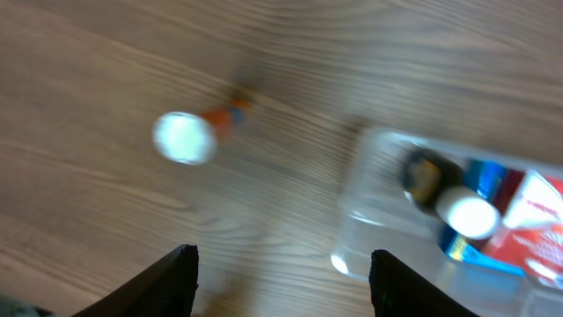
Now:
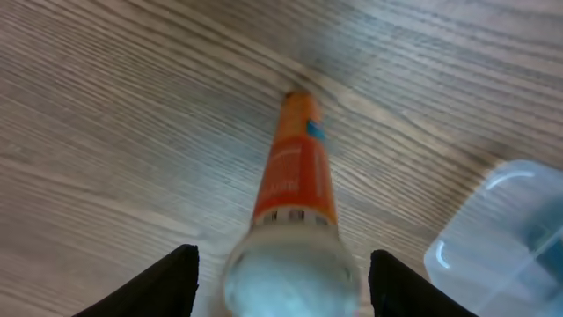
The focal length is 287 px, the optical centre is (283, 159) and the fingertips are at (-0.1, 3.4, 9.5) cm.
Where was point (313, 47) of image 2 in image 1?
[238, 72]
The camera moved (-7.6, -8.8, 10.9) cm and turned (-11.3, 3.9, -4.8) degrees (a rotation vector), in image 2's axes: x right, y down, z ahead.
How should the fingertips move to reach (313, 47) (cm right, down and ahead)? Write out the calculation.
Same point in image 1: (238, 72)
Lens distortion: small
Without the rotation = (238, 72) rotated by (11.3, -3.9, 4.8) degrees = (224, -1)
Parallax in x = 224 - 313 = -89 px
Pixels from centre = 224 - 283 = -59 px
Depth = (focal length × move right - pixels from centre × move ahead) / parallax = (287 × (-7.6) - (-59) × 10.9) / (-89) = (-2181.2 - (-643.1)) / (-89) = -1538.1 / (-89) = 17.3 cm
Right of the camera = (x - centre x) × depth / focal length = (313 - 283) × 17.3 / 287 = 1.8 cm
Down from the camera = (y - centre y) × depth / focal length = (47 - 159) × 17.3 / 287 = -6.8 cm
Offset = (right, down, depth) - fingertips = (1.8, -6.8, 17.3) - (-0.1, 3.4, 9.5) = (1.9, -10.2, 7.8) cm
Between the fingers? no
